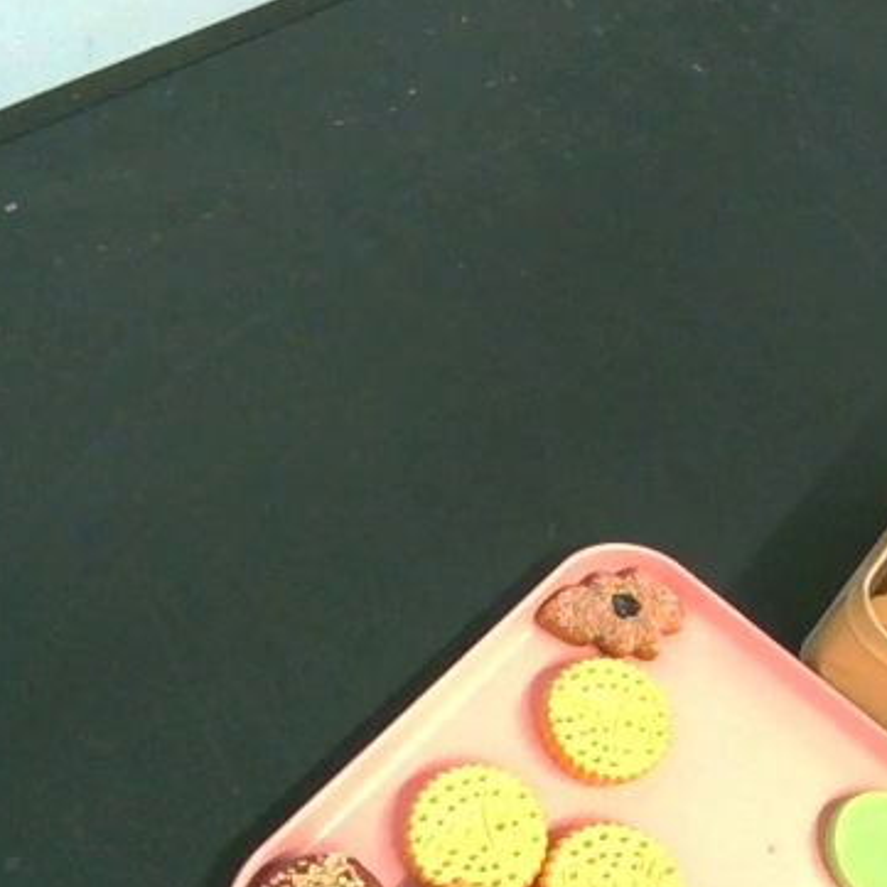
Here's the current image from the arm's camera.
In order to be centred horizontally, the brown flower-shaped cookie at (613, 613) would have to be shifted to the left.
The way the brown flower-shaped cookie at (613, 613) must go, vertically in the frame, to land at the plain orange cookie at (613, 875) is down.
